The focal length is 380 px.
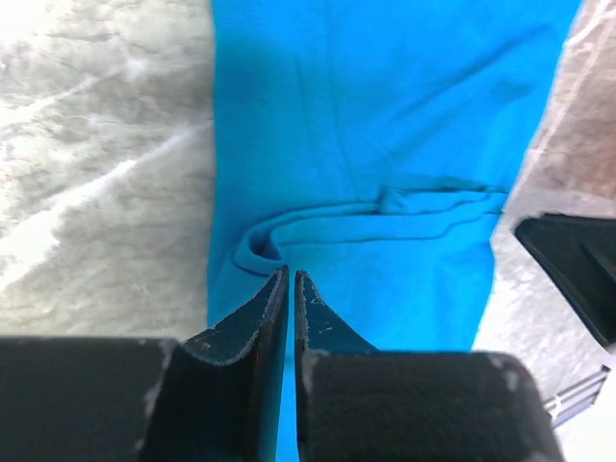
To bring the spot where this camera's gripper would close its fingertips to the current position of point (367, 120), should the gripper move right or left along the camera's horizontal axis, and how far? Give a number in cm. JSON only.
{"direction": "right", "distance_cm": 3.4}

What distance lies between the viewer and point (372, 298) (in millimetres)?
219

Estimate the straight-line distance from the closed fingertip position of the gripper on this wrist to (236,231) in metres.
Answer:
0.035

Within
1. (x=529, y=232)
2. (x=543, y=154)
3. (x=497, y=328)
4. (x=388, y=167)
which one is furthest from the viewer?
(x=497, y=328)

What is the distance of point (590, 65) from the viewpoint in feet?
0.860

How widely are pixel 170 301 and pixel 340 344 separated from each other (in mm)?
110

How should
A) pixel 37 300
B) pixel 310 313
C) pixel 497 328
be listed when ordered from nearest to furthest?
pixel 310 313
pixel 37 300
pixel 497 328

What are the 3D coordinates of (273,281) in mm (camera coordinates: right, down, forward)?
(-11, 16, 127)

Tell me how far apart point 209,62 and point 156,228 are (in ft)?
0.218

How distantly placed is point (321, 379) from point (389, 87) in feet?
0.558

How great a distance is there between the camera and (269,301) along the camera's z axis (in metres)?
0.106

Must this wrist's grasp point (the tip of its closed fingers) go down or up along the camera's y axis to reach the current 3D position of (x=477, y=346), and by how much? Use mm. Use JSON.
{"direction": "down", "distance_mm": 84}

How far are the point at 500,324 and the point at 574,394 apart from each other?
350 mm

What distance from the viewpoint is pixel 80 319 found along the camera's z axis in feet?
0.484

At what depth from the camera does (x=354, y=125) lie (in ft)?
0.575

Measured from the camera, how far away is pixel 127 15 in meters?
0.119

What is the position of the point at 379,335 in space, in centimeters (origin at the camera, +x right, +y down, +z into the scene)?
(4.5, 6.3, 23.2)

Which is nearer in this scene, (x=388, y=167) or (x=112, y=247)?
(x=112, y=247)

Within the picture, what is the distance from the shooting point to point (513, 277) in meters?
0.320

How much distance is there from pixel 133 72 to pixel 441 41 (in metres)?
0.140

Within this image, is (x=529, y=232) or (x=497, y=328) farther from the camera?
(x=497, y=328)

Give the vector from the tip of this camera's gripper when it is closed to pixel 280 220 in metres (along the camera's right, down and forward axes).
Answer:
(-0.006, -0.023, 0.022)

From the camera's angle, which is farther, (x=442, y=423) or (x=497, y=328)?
(x=497, y=328)

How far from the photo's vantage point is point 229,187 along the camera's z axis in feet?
0.514

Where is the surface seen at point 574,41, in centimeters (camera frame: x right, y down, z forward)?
(17.4, -12.5, 24.2)

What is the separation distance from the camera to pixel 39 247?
0.131 meters

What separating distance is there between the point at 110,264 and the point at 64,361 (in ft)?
0.411
